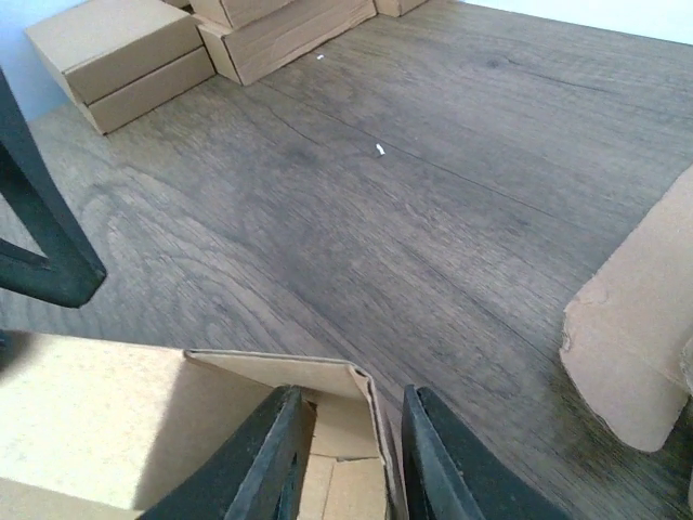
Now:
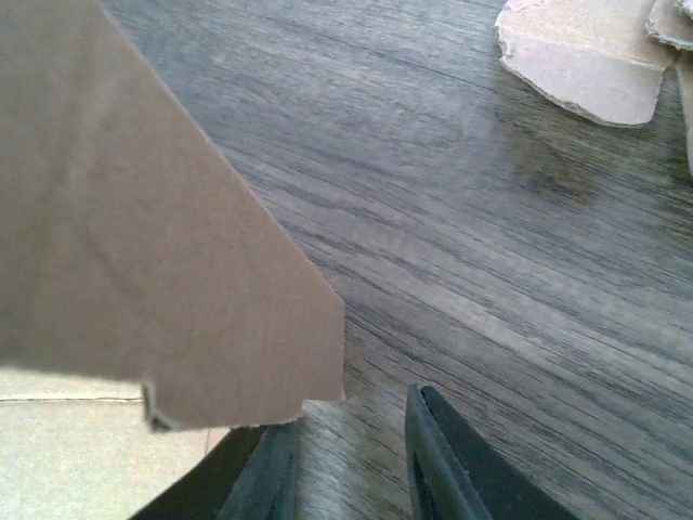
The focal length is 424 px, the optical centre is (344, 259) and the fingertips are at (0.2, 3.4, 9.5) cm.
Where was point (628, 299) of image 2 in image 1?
out of view
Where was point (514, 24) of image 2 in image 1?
[579, 314]
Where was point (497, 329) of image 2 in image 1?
out of view
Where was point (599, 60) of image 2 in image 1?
[638, 369]
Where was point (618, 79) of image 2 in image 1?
[647, 396]
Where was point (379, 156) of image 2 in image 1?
[455, 388]
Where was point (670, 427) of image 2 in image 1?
out of view
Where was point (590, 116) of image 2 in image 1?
[612, 433]
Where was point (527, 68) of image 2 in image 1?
[577, 369]
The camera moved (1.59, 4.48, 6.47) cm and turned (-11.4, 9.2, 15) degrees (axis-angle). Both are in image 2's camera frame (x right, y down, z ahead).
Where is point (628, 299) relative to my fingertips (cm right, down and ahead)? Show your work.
Match in image 1: out of view, so can't triangulate
Depth by eye ≈ 11.3 cm
Right of the camera = (x - centre x) · depth / focal length = (628 - 344) · 11.3 / 424 = 7.6 cm
Down from the camera = (y - centre y) · depth / focal length = (299 - 259) · 11.3 / 424 = 1.1 cm
From the fingertips = (right, down, depth) - fingertips = (7.6, 1.1, 11.3) - (0.2, 3.4, 9.5) = (7.4, -2.3, 1.8) cm
If I closed now, would that point be between the fingertips? no
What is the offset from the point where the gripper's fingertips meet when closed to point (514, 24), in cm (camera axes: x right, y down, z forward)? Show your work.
Match in image 1: (579, 314)
Lens distortion: small
Corrected for the turn = (579, 314) rotated by (11.4, -9.2, -15) degrees = (494, 179)
Shift in y = 179 - 24 = 155 px
Pixels from centre = 179 - 259 = -80 px
Depth = (focal length · move down - pixels from centre · move ahead) / shift = (424 · 4.48 - (-80) · 6.47) / 155 = (1899.52 - (-517.6)) / 155 = 2417.12 / 155 = 15.6 cm
Right of the camera ≈ 6.4 cm
Down from the camera ≈ -8.8 cm
From the fingertips = (right, down, depth) - fingertips = (6.4, -8.8, 15.6) - (0.2, 3.4, 9.5) = (6.2, -12.2, 6.1) cm
If I closed now, would that point be between the fingertips? no
